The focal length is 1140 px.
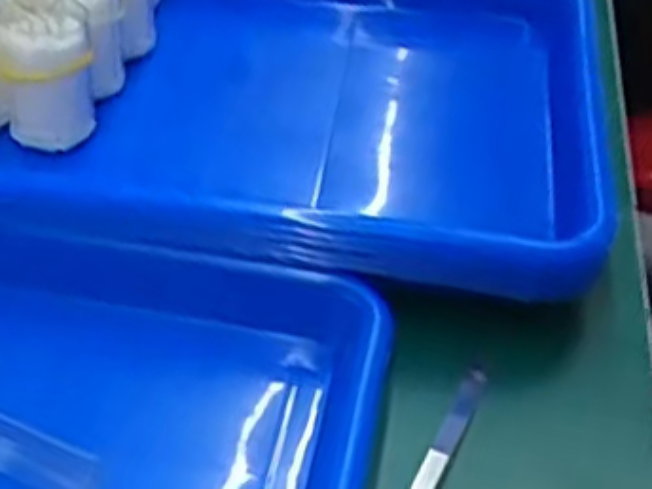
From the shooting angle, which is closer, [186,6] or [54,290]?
[54,290]

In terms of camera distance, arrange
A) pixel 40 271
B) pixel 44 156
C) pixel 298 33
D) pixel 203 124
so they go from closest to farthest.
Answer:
1. pixel 40 271
2. pixel 44 156
3. pixel 203 124
4. pixel 298 33

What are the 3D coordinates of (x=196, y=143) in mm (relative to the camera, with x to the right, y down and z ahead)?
(-68, -53, 593)

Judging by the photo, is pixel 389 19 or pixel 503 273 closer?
pixel 503 273

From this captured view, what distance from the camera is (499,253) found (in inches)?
18.22

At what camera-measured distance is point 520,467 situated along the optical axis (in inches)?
27.45

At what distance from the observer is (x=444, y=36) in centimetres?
64.6

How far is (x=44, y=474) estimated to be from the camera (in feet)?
1.32

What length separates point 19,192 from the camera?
1.550 ft

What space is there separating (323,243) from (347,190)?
5.8 cm

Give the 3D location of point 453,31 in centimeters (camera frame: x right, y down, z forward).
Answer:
(7.0, -11.9, 64.9)

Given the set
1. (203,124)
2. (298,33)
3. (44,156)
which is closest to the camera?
(44,156)

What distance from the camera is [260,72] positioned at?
2.065ft

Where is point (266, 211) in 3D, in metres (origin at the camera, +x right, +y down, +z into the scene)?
(-0.025, -0.014, 0.471)

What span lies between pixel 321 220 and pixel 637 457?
1.022 feet

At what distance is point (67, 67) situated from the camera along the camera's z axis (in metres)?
0.51

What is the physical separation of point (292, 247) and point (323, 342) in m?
0.04

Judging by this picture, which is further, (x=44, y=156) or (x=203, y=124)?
(x=203, y=124)

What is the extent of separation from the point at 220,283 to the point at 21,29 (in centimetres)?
14.8

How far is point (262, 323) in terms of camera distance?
47.4cm

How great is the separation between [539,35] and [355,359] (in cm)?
30.3

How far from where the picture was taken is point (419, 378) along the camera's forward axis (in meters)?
0.52

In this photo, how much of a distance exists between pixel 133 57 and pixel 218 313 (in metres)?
0.18
